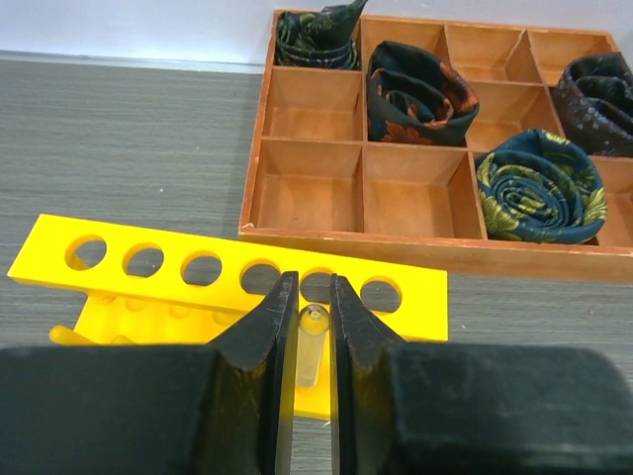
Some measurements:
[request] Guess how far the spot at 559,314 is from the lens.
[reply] Its depth is about 29.4cm.
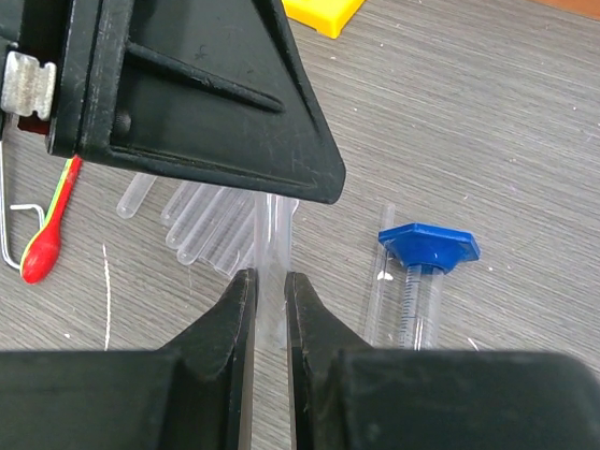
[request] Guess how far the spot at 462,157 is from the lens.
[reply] Its depth is about 30.6cm.
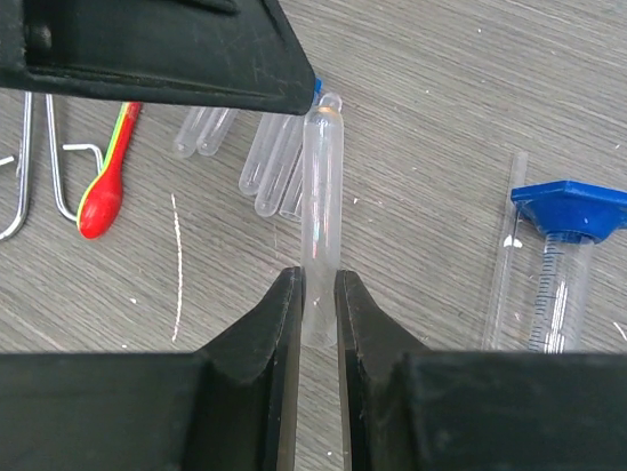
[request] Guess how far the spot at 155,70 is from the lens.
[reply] Its depth is about 10.3cm.
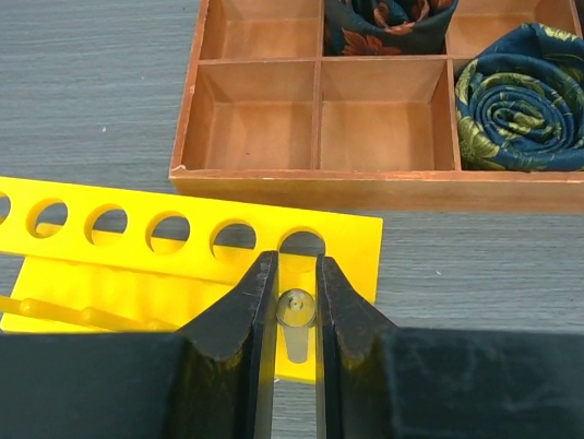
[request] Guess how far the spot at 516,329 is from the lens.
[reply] Its depth is about 25.3cm.
